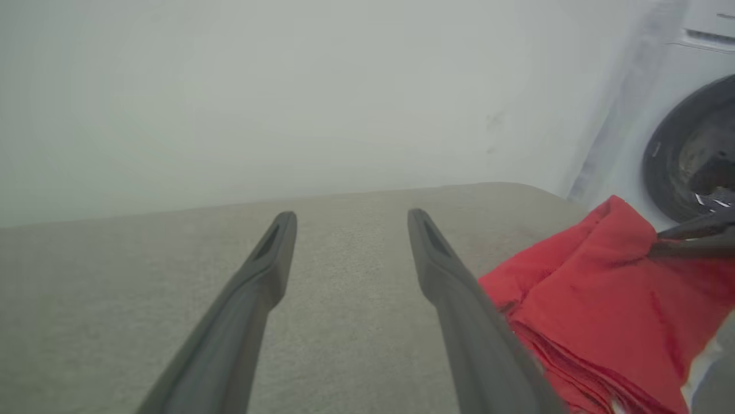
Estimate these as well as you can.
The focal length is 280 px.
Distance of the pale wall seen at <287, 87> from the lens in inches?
21.0 in

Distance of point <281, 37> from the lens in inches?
19.4 in

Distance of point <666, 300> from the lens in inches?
9.9 in

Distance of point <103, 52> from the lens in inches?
16.3 in

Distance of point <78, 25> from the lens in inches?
15.2 in

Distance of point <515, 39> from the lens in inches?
26.4 in

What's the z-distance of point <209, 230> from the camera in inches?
12.8 in

